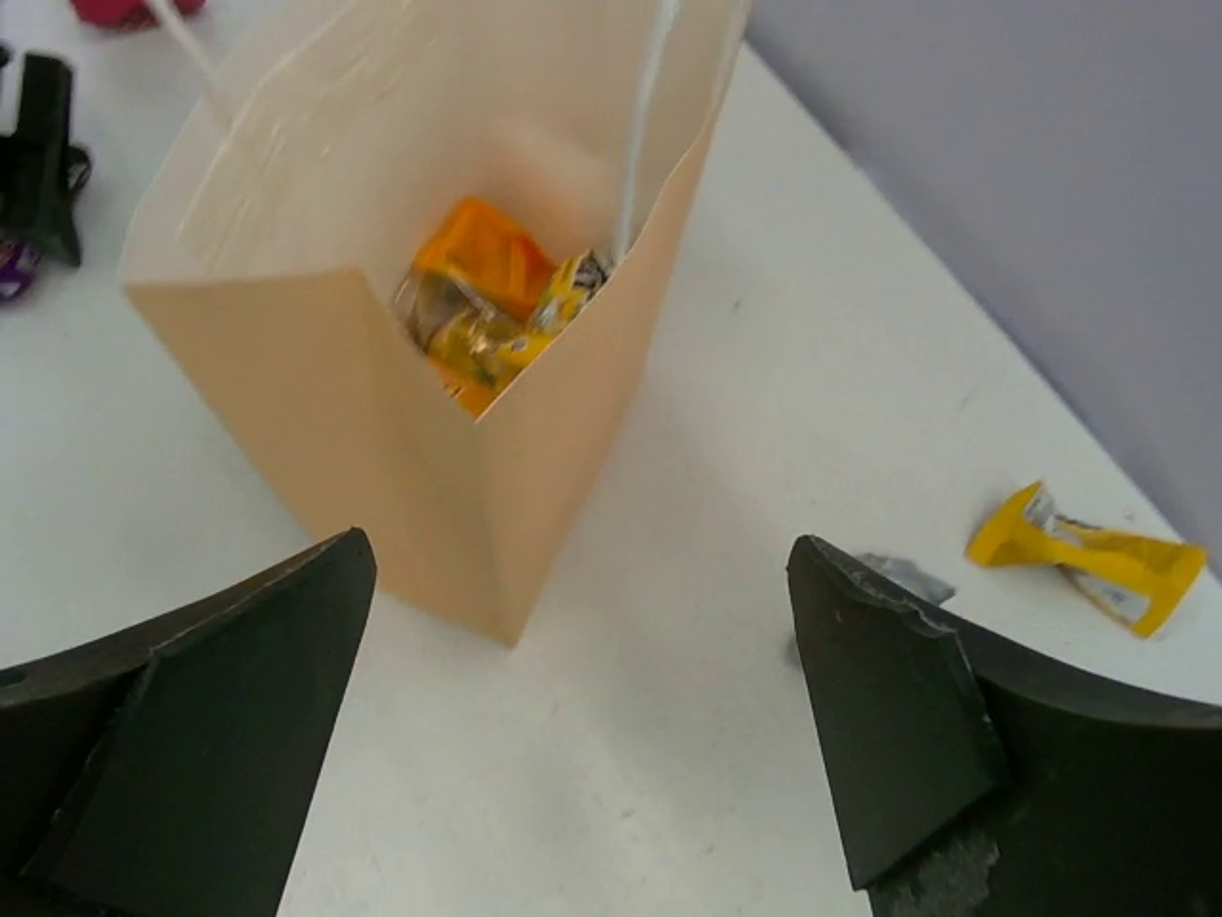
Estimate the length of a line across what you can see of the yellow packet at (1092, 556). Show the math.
Real size ~ 12.0 cm
Edges: (996, 513), (1182, 597)
Size in the image = sqrt((1182 - 996)**2 + (597 - 513)**2) = 204 px
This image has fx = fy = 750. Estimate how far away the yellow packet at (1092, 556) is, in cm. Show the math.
Distance = focal length * real size / size in the image = 750 * 12.0 / 204 = 44.1 cm
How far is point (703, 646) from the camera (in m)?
0.43
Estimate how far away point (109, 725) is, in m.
0.07
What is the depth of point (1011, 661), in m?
0.09
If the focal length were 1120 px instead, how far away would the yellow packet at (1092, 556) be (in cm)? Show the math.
Distance = focal length * real size / size in the image = 1120 * 12.0 / 204 = 65.9 cm
